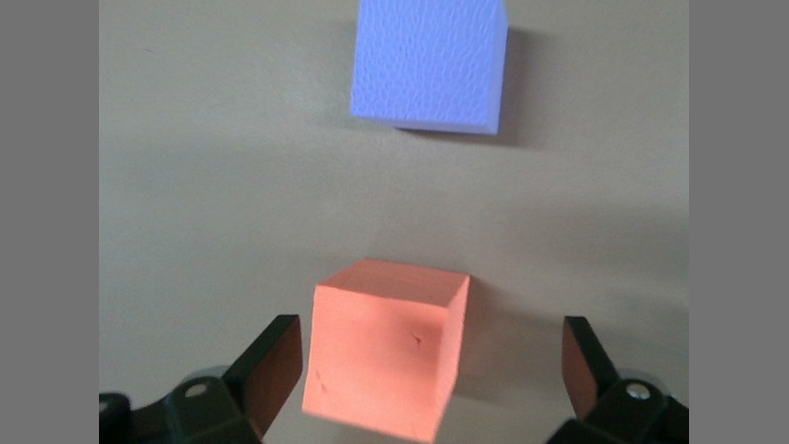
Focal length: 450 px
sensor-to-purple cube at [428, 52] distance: 18.8 cm.
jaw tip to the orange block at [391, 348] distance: 3.4 cm.
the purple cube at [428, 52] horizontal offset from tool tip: 0.3 cm to the left.
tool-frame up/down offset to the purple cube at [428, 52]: 11.1 cm up.
